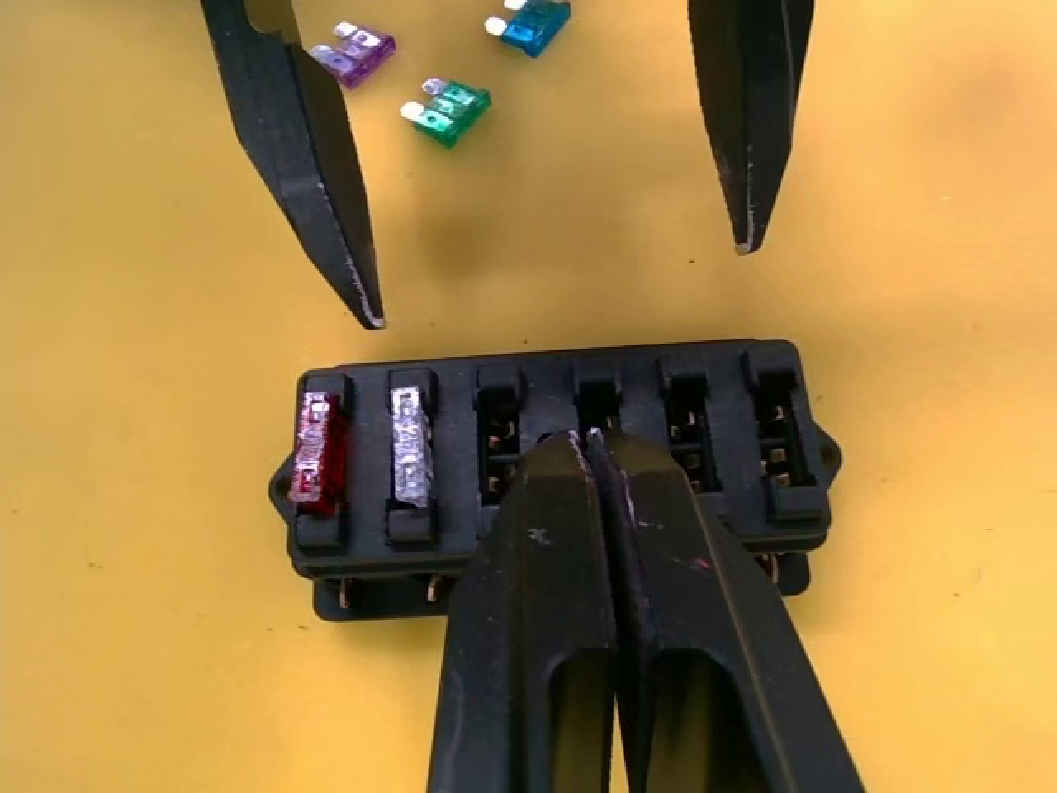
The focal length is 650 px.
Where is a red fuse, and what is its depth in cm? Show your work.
Pixel: (317, 486)
Opposite edges: (313, 513), (328, 393)
Size in the image = √((328 − 313)² + (513 − 393)²) = 121 px
Physical size ≈ 1.9 cm
Distance = focal length × physical size / size in the image = 650 × 1.9 / 121 = 10.2 cm
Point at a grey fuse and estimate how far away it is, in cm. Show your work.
Pixel: (413, 458)
Opposite edges: (410, 387), (413, 504)
Size in the image = √((413 − 410)² + (504 − 387)²) = 117 px
Physical size ≈ 2.0 cm
Distance = focal length × physical size / size in the image = 650 × 2.0 / 117 = 11.1 cm
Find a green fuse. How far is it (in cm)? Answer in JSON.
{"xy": [456, 106], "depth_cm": 15.9}
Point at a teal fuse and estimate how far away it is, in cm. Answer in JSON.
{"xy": [522, 32], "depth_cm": 16.7}
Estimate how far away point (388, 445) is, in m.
0.106
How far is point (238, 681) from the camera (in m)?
0.114
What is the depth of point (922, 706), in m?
0.109
